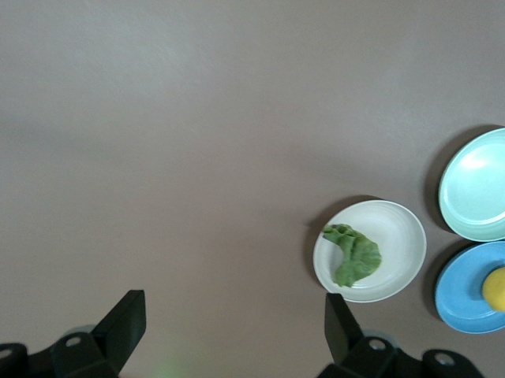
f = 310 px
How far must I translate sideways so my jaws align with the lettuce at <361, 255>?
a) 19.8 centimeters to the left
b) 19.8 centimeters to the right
b)
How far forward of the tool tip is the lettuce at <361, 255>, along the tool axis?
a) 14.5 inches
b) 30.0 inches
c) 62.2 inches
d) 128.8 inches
a)
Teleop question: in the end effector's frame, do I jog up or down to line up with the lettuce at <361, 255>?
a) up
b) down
b)
